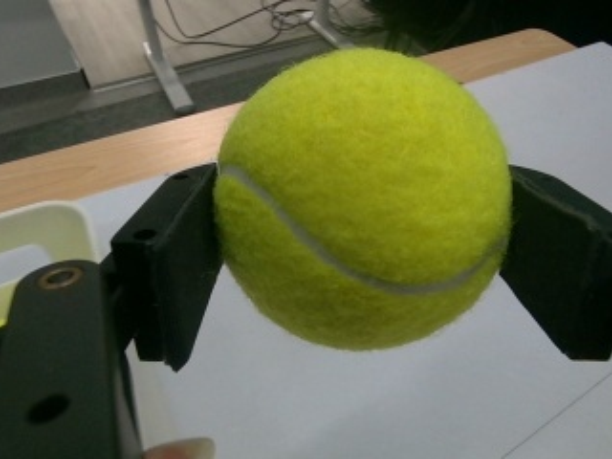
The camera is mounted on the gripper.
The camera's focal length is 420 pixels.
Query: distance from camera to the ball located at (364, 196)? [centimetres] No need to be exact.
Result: 8 cm
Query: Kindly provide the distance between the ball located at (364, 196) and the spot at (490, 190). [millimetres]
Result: 28 mm
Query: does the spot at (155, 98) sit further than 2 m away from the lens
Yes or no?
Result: No
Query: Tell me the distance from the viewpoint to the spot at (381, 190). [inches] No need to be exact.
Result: 3 in
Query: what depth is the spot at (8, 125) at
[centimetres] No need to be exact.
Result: 147 cm
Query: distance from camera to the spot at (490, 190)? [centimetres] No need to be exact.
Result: 8 cm
